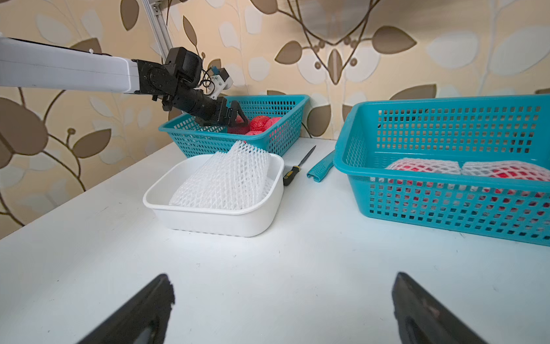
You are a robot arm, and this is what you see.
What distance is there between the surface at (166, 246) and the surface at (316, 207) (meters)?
0.27 meters

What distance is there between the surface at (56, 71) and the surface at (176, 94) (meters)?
0.19 meters

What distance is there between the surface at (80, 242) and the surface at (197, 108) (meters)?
0.35 meters

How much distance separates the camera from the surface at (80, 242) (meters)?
0.44 meters

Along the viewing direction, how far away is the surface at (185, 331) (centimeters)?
27 centimeters

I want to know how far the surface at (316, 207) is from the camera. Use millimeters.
391 millimeters

